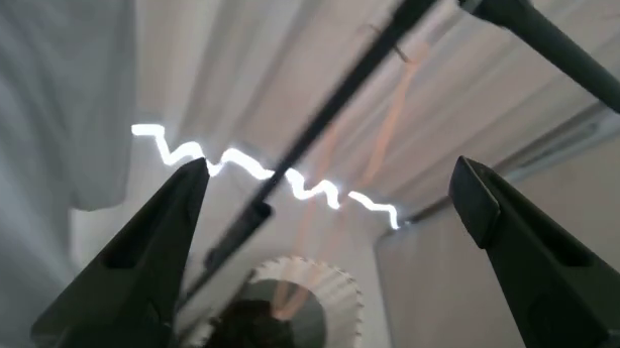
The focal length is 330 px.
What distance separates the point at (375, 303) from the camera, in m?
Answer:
Roughly 1.393 m.
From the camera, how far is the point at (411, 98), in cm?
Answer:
Roughly 113.7 cm.
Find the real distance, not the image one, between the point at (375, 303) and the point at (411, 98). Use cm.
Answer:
Roughly 85.8 cm.
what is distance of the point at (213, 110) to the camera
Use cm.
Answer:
Roughly 116.0 cm.
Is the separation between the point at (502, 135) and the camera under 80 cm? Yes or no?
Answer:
No.
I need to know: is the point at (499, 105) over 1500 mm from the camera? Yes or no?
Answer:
No.
